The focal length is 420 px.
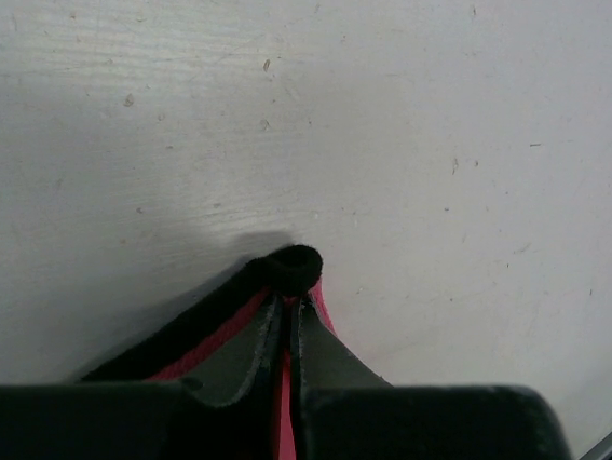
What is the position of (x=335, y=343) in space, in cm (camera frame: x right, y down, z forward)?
(0.7, 2.6, 9.5)

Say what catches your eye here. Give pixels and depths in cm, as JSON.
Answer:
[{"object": "dark underside", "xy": [294, 269], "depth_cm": 14.5}]

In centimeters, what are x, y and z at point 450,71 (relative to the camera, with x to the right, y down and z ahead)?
(6.2, -6.7, 17.6)

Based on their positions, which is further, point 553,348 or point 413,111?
point 553,348

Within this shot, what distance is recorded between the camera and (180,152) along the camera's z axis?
0.127m

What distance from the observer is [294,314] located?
0.117 m

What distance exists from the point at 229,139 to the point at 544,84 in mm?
173

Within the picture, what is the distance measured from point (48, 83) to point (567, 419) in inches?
15.33

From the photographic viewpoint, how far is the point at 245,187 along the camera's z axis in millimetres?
141

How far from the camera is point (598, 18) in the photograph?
22.3 cm

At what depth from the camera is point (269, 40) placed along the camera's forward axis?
133 millimetres

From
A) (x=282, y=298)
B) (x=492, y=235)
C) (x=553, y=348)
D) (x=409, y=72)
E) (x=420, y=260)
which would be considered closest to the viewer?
(x=282, y=298)

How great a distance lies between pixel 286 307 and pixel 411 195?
8.2 centimetres

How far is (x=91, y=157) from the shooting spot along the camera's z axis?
4.54 inches

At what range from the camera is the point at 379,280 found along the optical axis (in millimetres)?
182

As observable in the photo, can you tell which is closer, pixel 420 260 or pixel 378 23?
pixel 378 23

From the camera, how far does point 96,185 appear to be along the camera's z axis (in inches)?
4.64

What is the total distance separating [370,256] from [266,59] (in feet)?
0.287
